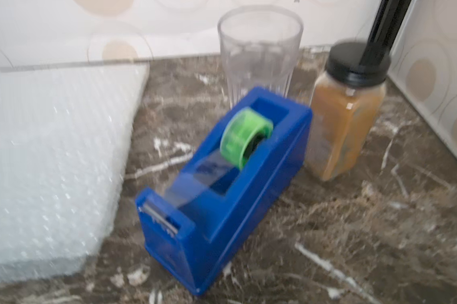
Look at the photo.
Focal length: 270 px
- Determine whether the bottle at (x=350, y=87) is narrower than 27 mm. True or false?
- False
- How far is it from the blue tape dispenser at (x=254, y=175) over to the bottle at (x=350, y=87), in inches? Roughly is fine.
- 4 in
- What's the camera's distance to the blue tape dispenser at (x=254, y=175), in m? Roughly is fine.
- 0.18 m
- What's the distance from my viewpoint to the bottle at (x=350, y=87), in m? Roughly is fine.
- 0.19 m
